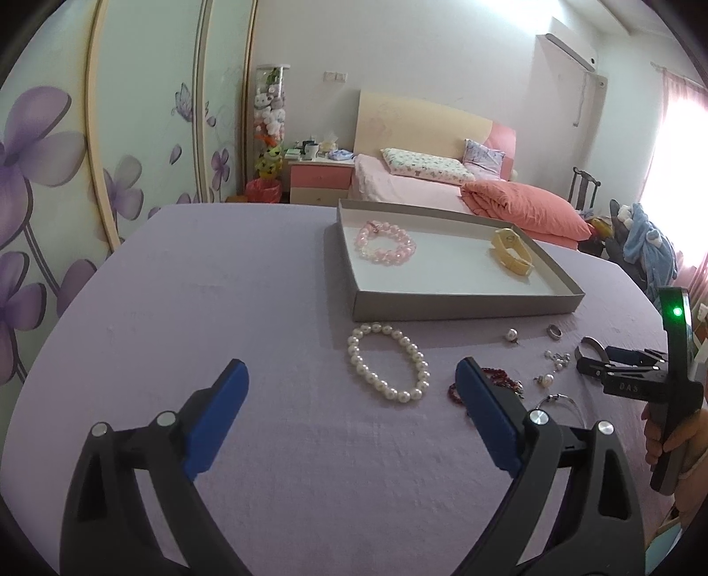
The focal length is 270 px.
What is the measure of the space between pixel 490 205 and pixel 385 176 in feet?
2.286

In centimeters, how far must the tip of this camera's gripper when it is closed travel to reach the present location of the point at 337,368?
7.7

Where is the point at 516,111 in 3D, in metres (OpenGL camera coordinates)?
(1.518, 1.647, -1.778)

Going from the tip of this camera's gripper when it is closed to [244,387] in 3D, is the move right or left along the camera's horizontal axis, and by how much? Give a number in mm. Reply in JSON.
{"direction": "left", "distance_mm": 45}

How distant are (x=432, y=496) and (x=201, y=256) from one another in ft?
1.084

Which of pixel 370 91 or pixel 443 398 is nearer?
pixel 443 398

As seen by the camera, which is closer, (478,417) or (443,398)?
(478,417)

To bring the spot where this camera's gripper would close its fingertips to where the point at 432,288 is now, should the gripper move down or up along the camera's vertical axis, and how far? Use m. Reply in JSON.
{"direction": "up", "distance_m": 0.036}

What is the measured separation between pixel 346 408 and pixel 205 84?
4.980ft

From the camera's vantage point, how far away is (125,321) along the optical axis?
19.8 cm

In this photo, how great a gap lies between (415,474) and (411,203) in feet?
4.398

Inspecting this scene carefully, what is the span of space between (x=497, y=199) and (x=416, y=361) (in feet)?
4.184

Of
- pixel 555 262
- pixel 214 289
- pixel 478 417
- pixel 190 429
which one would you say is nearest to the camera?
pixel 190 429

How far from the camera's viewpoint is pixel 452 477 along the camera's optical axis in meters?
0.140

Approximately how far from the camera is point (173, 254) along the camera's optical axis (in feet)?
0.939

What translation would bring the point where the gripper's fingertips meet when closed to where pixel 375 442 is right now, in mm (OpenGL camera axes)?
(15, -66, -28)

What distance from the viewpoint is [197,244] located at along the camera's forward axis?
0.309m

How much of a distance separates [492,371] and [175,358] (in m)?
0.268

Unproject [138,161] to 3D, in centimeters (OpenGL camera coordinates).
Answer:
(-76.0, 45.3, -65.6)

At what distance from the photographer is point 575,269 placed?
1.364 feet

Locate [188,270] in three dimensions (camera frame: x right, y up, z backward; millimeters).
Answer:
(-187, 22, -268)

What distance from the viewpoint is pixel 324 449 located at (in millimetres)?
151

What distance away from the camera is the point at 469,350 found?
0.230 metres

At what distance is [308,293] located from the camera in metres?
0.264

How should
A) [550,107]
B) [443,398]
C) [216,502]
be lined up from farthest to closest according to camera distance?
[550,107], [443,398], [216,502]

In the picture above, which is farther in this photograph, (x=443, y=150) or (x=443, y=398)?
(x=443, y=150)

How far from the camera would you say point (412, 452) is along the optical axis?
155mm
